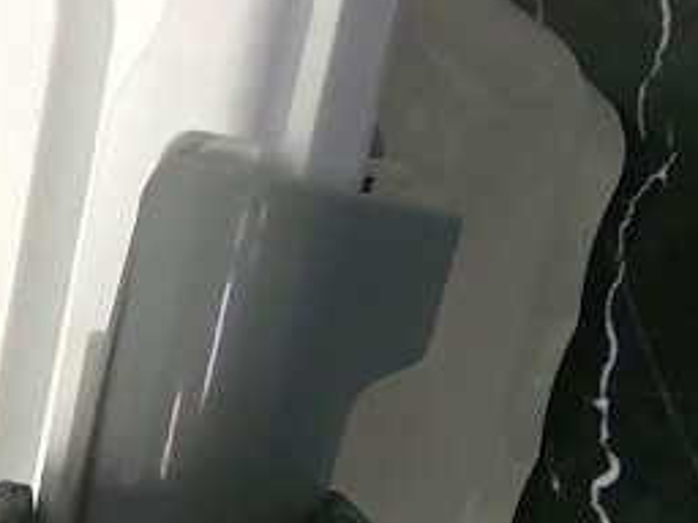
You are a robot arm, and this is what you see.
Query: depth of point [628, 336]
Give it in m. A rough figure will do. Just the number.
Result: 0.26
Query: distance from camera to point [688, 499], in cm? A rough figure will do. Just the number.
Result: 25
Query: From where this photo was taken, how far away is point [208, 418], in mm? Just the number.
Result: 119
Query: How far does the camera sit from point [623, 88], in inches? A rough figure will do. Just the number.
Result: 10
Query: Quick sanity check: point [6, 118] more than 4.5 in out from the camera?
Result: Yes
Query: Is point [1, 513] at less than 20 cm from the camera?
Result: Yes
